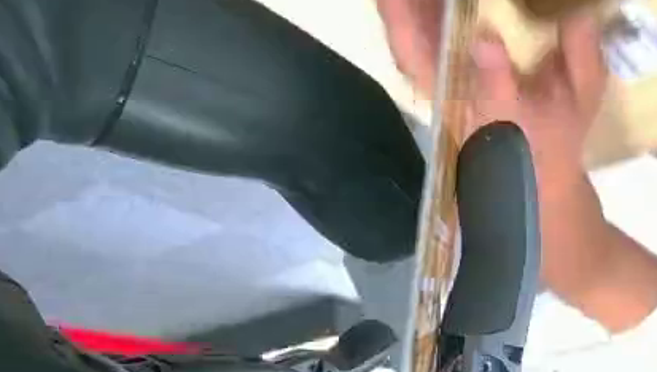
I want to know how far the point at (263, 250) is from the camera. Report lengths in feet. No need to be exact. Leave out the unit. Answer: 9
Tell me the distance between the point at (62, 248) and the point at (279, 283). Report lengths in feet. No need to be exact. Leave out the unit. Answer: 3
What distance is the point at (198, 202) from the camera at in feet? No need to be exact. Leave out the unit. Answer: 8
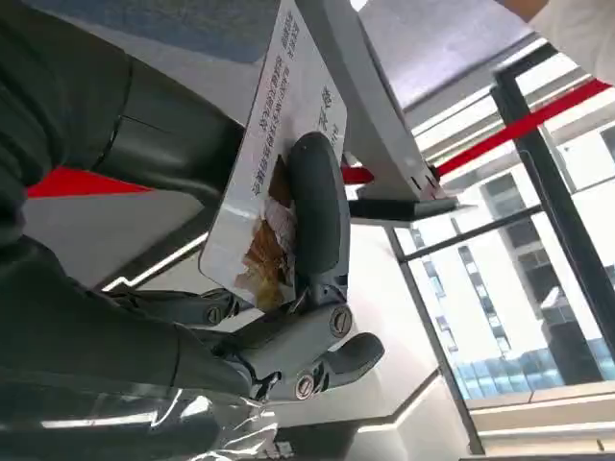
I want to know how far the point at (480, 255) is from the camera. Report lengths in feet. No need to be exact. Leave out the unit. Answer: 11
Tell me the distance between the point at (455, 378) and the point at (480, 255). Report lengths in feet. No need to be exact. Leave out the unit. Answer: 3
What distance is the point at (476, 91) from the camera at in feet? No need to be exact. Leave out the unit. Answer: 11
